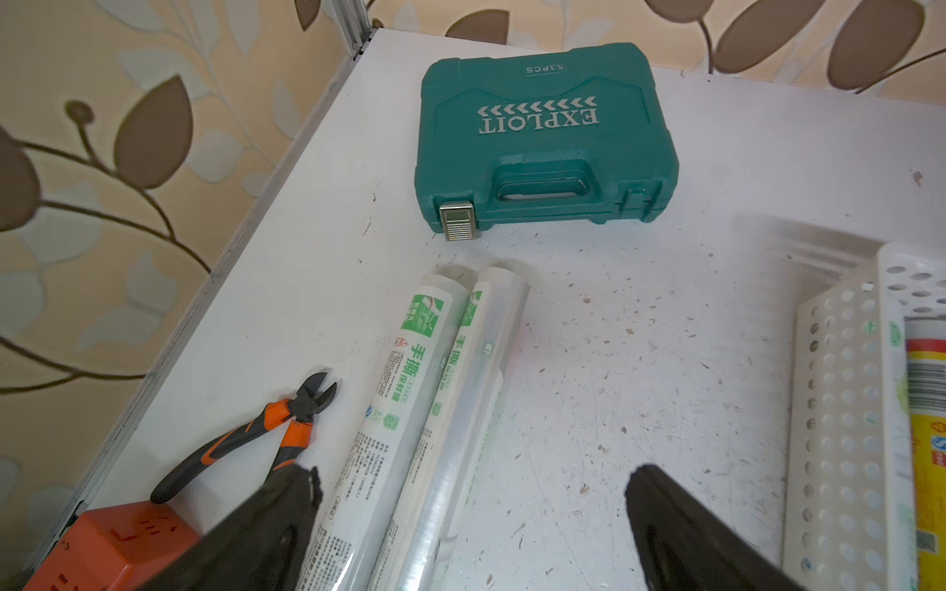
The green tool case near [547, 142] is roughly 9.3 in across.
